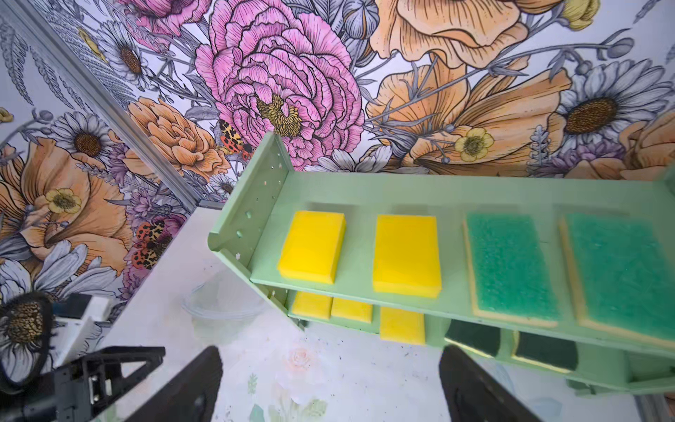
The gap from the gripper tips to the dark-green-topped sponge located at (512, 291) is around 0.225 m.
The straight-line distance between the gripper tips and the plain yellow foam sponge located at (310, 254) is 0.200 m.
